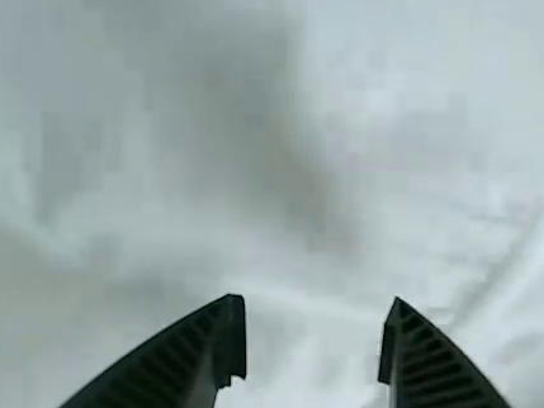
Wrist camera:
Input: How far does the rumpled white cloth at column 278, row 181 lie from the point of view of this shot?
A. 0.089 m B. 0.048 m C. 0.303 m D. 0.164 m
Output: D.
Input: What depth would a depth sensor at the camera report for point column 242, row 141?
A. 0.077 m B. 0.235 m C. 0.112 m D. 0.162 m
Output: D.
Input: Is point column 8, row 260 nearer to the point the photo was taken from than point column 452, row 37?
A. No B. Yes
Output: B.
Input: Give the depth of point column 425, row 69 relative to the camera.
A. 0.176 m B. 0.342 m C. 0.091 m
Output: A.
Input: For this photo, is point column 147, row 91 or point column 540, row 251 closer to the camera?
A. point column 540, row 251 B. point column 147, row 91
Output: B.
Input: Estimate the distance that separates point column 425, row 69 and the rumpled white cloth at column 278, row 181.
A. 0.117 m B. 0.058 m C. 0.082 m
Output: B.
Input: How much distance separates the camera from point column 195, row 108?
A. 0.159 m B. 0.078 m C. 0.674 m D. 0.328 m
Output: A.
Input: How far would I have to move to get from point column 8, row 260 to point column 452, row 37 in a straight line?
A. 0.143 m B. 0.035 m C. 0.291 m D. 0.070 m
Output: A.
